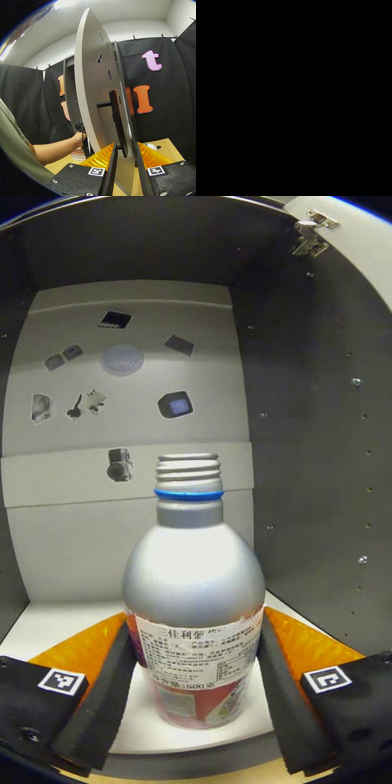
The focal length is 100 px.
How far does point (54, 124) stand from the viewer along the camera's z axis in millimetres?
964

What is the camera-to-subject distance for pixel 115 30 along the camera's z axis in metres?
1.09

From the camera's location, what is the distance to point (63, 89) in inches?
36.61

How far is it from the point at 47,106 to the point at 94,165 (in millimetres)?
1070

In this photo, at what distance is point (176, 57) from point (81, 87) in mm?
1133

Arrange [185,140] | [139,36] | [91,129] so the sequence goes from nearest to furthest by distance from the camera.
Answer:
[91,129]
[185,140]
[139,36]

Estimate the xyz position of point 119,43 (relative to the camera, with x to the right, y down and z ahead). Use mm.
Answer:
(207, -765, 968)

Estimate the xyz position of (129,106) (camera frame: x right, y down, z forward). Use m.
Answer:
(0.158, 0.050, 0.459)

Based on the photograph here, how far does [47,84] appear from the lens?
0.97 meters

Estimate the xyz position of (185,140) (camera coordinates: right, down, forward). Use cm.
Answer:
(86.3, 52.4, 55.9)

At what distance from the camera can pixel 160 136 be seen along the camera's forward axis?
2.387 feet

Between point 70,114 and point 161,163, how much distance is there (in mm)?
624

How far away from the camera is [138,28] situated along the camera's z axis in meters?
0.94

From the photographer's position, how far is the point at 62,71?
0.94 metres

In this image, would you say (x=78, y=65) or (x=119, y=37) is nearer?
(x=78, y=65)

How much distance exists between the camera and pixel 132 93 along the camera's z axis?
87.9cm

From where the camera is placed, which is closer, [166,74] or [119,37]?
[166,74]

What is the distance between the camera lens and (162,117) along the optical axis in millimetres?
740

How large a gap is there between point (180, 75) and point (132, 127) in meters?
0.82

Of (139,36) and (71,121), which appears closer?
(71,121)

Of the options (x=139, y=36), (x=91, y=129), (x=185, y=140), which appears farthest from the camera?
(x=139, y=36)

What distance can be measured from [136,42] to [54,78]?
1.05 metres

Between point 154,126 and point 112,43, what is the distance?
35.03 inches
